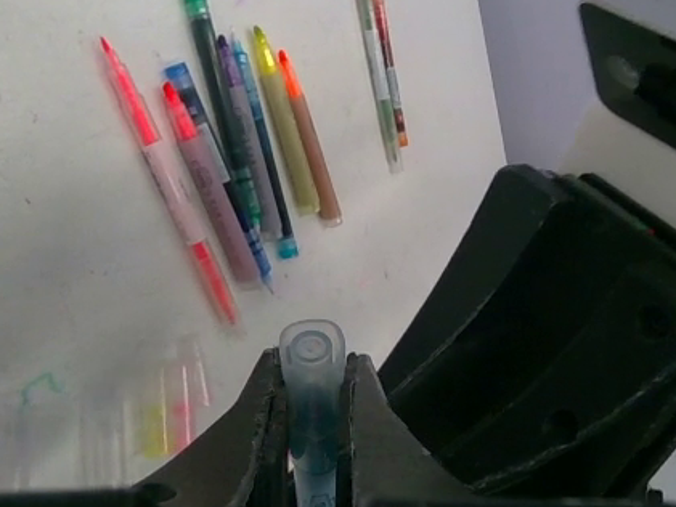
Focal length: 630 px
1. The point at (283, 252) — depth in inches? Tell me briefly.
13.4 in from the camera.
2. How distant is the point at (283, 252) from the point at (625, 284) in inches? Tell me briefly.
roughly 8.7 in
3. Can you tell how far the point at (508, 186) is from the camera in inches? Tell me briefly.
Close to 6.6 in.
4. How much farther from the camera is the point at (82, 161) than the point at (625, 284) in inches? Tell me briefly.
About 4.0 in.
